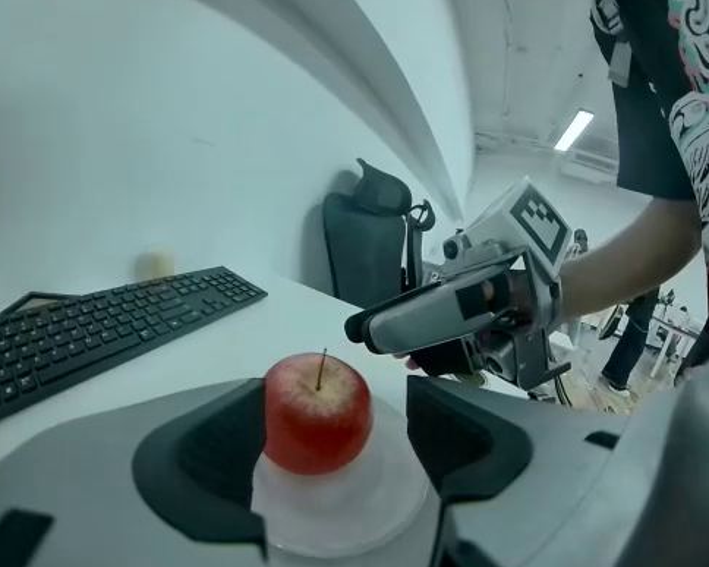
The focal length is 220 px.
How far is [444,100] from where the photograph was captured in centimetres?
110.9

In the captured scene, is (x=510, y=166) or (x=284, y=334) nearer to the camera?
(x=284, y=334)

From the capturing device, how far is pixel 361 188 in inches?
28.07

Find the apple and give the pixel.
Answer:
[318, 412]

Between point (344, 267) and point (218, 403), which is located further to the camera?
point (344, 267)

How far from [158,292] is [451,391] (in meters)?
0.362

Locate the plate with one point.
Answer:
(340, 509)

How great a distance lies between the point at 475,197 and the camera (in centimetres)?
401.6

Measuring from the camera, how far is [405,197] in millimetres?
902

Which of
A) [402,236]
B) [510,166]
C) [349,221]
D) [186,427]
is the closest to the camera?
[186,427]

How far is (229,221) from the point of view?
1.442 feet

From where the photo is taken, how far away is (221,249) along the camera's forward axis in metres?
0.444

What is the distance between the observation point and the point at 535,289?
129mm

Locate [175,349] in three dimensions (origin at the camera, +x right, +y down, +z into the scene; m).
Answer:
(-0.201, 0.078, 0.202)

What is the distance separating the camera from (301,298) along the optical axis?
46.0 cm

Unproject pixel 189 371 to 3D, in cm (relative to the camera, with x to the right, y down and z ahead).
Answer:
(-16.8, 9.4, 18.7)

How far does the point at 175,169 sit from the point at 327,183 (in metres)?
0.471

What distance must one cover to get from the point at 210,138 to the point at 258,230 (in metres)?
0.242

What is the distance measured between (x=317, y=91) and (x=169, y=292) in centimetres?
65.1
